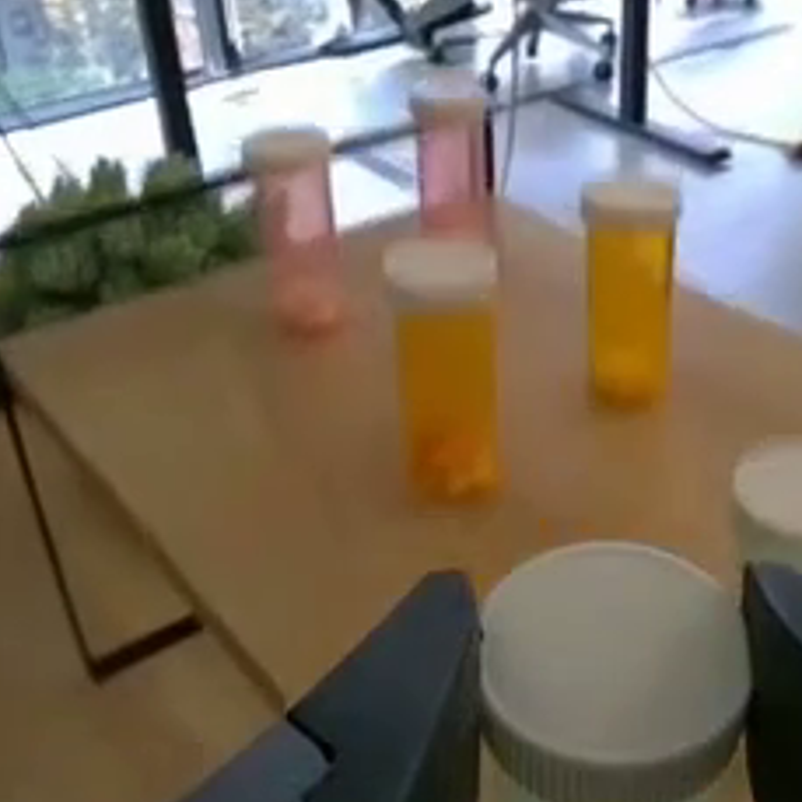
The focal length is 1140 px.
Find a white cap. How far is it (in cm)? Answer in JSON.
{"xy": [439, 267], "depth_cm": 25.8}
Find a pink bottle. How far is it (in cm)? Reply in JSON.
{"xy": [285, 155], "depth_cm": 32.9}
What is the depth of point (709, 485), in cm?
28.9
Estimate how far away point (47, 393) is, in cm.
33.5
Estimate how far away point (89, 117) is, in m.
3.593
